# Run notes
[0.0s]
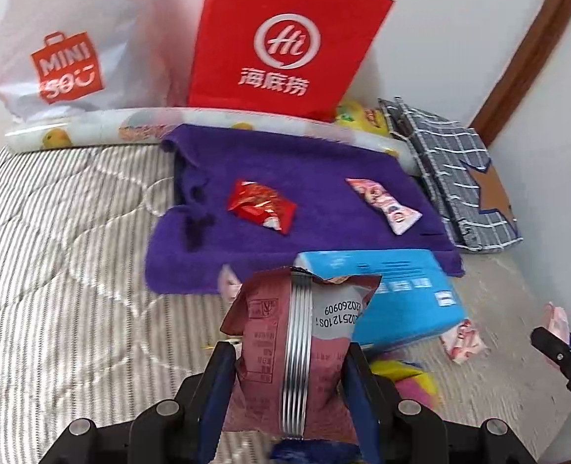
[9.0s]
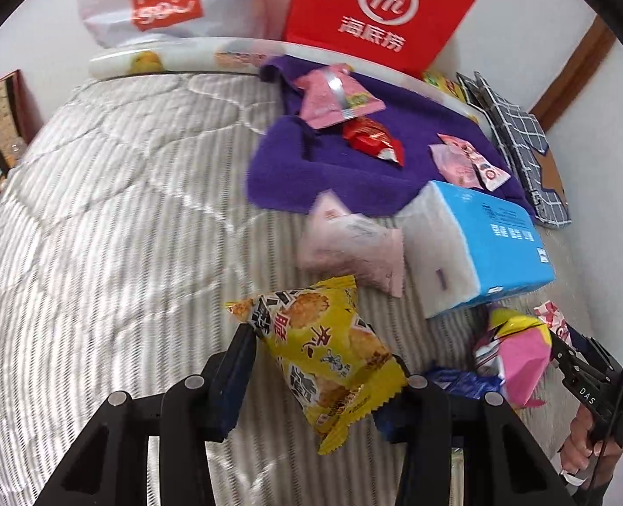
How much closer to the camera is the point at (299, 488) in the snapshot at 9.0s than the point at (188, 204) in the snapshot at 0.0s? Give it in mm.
171 mm

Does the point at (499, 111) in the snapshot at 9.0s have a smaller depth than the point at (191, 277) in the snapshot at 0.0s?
no

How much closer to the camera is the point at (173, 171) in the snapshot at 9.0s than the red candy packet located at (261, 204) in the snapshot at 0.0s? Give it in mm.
126 mm

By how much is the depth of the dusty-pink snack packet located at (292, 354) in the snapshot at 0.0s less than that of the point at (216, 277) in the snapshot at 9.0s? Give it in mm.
60 mm

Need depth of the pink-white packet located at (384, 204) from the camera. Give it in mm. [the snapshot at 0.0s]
373 mm

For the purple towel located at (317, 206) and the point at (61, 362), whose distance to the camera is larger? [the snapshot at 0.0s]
the purple towel located at (317, 206)

